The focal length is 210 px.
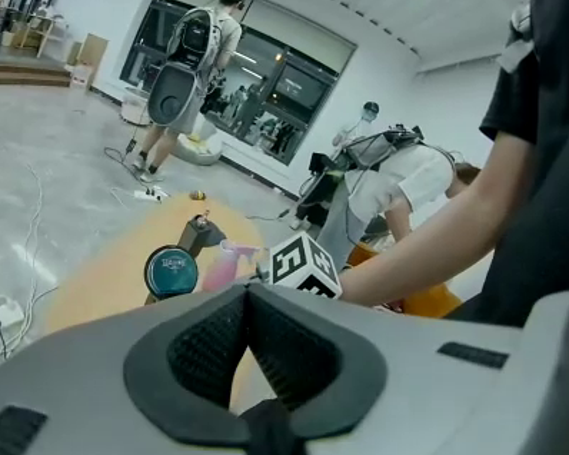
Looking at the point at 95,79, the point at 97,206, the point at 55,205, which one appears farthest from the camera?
the point at 95,79

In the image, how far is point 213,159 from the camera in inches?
104.00

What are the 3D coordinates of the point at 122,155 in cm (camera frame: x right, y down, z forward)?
(-158.9, -66.7, 166.8)

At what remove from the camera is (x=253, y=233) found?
1087 mm

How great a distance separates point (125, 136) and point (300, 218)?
2.341 metres

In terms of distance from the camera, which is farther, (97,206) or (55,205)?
(97,206)

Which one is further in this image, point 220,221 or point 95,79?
point 95,79

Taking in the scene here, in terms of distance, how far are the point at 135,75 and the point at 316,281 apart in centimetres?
434.4

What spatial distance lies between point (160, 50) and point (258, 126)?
7.178 feet

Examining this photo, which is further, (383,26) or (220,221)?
(383,26)

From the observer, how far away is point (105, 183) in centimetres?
126.9

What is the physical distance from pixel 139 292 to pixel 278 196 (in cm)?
276.7

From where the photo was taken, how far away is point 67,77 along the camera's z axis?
1.818 metres

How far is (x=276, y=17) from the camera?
229.5 cm

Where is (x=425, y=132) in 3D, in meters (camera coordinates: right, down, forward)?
(1.781, -1.083, 2.324)

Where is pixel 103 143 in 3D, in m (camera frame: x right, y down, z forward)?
(-1.812, -0.787, 1.594)

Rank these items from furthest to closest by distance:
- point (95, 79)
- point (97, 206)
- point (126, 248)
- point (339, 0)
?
1. point (95, 79)
2. point (339, 0)
3. point (97, 206)
4. point (126, 248)

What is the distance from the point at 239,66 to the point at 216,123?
100.6 cm

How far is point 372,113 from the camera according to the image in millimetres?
2817

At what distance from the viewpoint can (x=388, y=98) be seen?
2782 millimetres

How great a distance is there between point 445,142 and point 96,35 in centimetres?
544.3

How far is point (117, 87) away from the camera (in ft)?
7.929

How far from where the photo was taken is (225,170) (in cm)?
284.9
